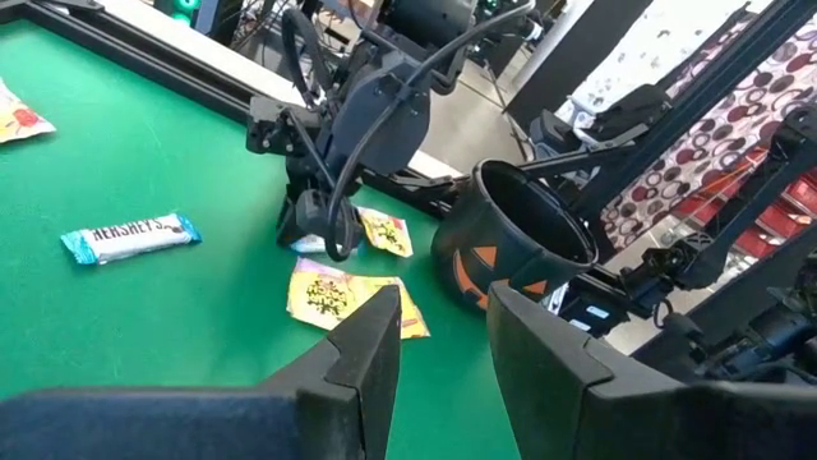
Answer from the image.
For this image, determine the depth of the black bucket @ (512, 240). I need it in cm. Number only.

41.3

Judging by the image, how wide do you think the black bucket @ (512, 240) is in cm? Number only.

14.6

What depth does the camera see the yellow candy packet @ (329, 293) at in cm? Number only.

39.7

